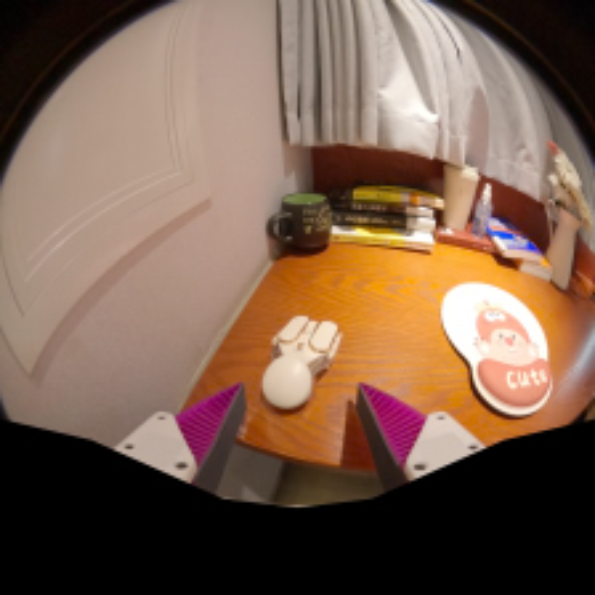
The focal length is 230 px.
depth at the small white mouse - 8 inches
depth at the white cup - 14 inches
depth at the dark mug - 14 inches
